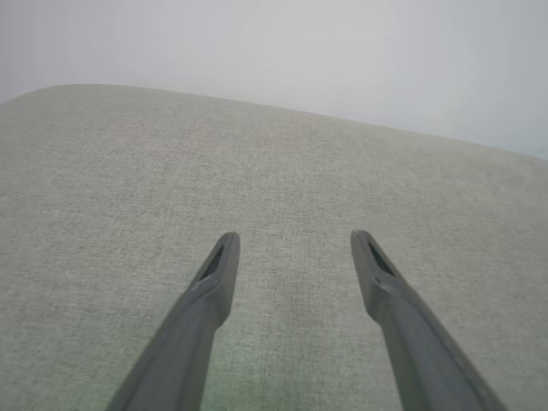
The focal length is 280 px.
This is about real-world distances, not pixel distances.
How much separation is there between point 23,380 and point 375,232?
20.6 centimetres

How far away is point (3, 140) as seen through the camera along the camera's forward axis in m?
0.260

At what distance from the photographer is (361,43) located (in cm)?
45.6

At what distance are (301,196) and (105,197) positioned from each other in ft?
0.469

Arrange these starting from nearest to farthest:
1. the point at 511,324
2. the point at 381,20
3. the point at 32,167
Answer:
1. the point at 511,324
2. the point at 32,167
3. the point at 381,20

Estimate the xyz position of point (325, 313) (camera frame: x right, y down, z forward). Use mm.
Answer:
(28, 60, 156)

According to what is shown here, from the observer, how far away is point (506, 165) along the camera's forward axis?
0.311 metres

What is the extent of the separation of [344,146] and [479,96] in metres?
0.406

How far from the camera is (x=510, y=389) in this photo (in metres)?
0.136

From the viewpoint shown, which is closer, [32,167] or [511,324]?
[511,324]

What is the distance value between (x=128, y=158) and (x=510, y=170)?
405mm

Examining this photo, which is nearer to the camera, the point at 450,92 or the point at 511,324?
the point at 511,324

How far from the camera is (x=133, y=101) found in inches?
13.41

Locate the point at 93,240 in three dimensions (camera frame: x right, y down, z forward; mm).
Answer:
(-111, 21, 179)

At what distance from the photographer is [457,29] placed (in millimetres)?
430

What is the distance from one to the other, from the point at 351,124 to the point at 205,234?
25.8 centimetres

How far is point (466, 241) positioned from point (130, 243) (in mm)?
236

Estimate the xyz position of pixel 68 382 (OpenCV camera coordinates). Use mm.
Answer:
(-90, 78, 127)

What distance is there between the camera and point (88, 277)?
16.1 cm

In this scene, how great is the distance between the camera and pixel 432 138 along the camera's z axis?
35.3cm

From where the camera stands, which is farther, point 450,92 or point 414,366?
point 450,92

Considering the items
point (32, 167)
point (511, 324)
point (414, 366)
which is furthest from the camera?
point (32, 167)

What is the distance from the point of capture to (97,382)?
0.127 meters
